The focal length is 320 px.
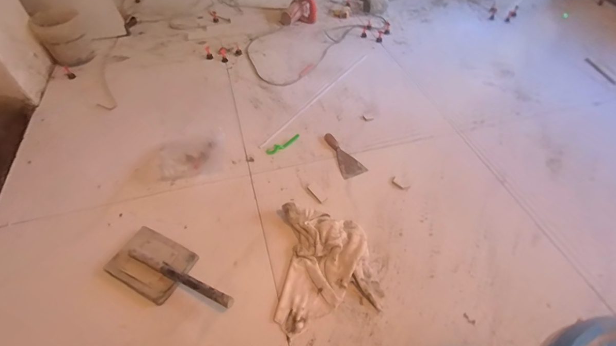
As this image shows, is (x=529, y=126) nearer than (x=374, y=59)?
Yes

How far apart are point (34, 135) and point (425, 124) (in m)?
1.412

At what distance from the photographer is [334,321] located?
76.6cm

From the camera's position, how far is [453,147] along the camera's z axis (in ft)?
3.598

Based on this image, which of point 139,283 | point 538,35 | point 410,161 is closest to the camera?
point 139,283

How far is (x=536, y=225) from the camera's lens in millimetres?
914

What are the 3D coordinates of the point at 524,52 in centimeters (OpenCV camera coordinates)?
(99.5, -55.4, 149.6)

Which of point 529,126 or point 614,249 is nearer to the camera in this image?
point 614,249

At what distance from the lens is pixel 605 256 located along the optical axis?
0.859 m

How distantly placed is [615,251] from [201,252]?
1.115m

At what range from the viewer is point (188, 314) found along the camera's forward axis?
2.500ft

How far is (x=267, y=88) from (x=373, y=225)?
0.765 metres

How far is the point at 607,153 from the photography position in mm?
1102

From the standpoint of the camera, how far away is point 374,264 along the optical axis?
85.7cm

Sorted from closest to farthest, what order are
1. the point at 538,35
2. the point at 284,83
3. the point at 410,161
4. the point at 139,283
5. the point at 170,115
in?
the point at 139,283 → the point at 410,161 → the point at 170,115 → the point at 284,83 → the point at 538,35

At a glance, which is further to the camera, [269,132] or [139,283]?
[269,132]

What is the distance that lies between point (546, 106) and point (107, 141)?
1.631 metres

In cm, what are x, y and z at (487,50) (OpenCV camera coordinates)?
(84.0, -57.4, 152.2)

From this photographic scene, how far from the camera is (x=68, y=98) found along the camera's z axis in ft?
4.203

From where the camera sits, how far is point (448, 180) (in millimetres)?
1017

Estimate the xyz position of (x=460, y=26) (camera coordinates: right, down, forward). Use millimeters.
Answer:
(783, -753, 1664)

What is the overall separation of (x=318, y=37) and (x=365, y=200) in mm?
990

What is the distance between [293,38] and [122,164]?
1.013 m
